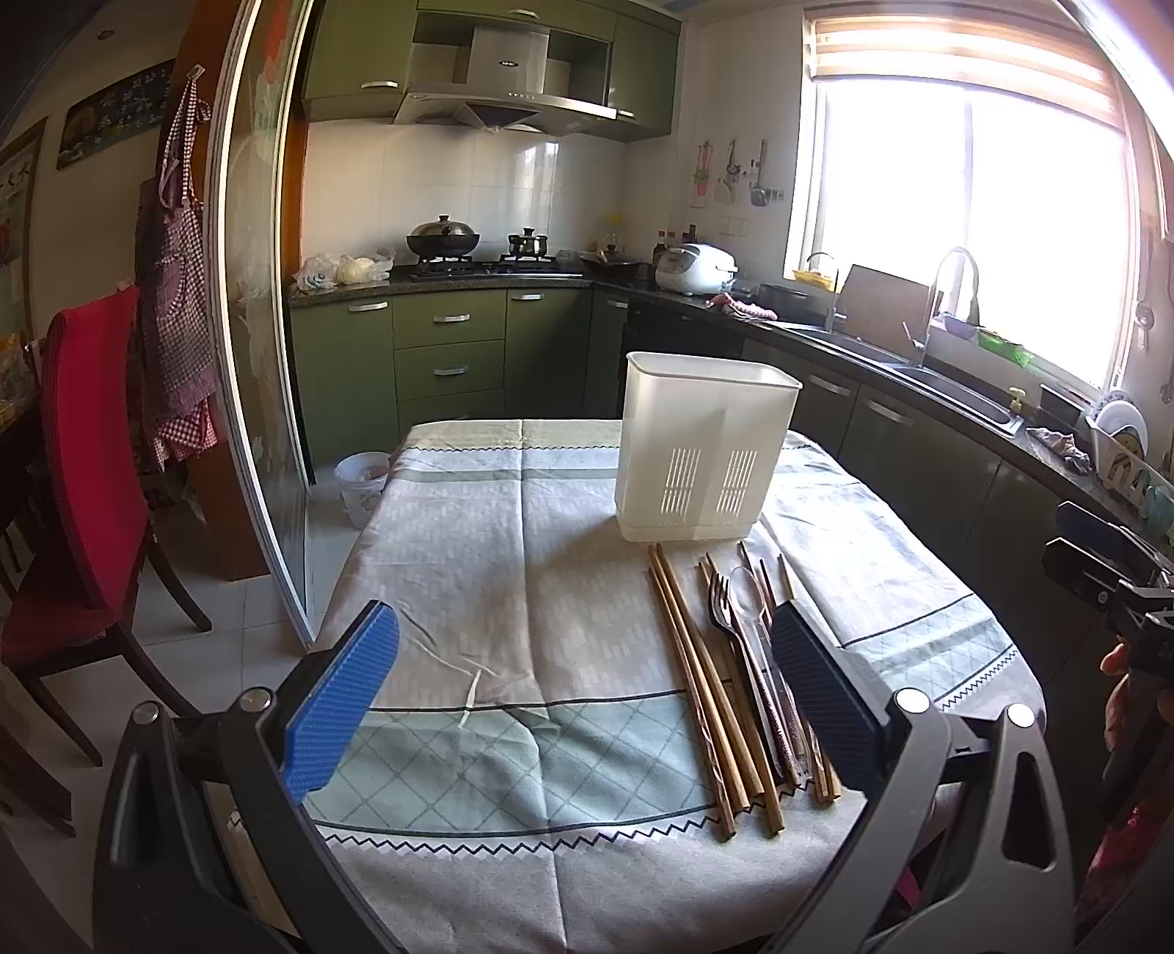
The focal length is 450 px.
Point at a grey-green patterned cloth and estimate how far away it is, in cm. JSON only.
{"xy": [513, 587], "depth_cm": 34.1}
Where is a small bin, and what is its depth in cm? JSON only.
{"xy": [360, 484], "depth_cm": 140.0}
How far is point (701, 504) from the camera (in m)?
0.388
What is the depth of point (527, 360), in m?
1.903
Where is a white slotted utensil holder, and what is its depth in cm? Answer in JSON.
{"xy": [704, 452], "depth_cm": 35.9}
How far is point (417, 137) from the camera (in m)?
1.586
